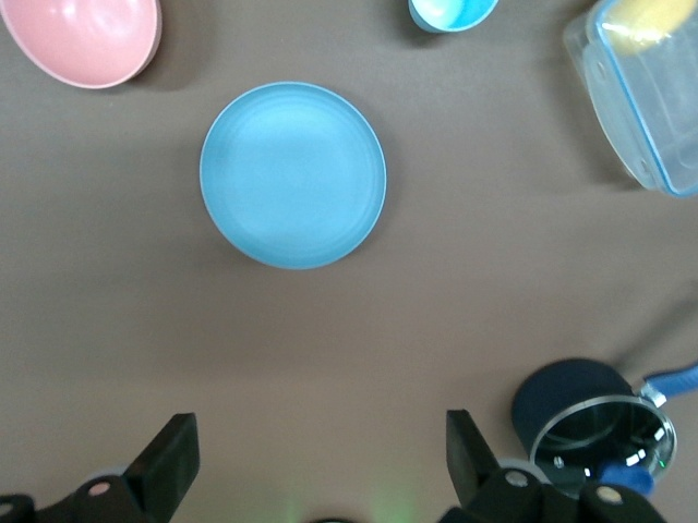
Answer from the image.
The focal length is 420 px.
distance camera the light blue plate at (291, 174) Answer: From where the picture was taken, the light blue plate at (291, 174) is about 46.6 centimeters away.
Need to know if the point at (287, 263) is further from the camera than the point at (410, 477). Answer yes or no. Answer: no
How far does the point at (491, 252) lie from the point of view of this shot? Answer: Measured from the camera, the point at (491, 252) is 49.3 centimeters away.
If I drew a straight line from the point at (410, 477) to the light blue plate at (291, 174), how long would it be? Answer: The distance separating the point at (410, 477) and the light blue plate at (291, 174) is roughly 46.8 centimeters.
